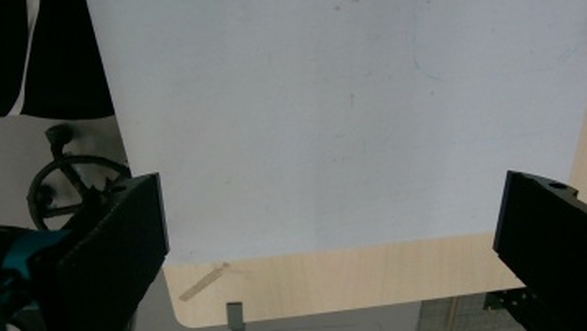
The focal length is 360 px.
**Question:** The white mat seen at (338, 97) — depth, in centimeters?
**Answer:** about 37.6 cm

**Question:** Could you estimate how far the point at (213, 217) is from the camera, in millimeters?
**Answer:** about 419 mm

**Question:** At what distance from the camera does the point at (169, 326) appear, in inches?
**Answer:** about 54.4 in

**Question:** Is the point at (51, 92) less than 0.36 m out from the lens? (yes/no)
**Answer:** no

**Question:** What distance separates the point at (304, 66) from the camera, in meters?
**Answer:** about 0.360 m

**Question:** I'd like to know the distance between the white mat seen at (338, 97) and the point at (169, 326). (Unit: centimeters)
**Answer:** about 133.6 cm

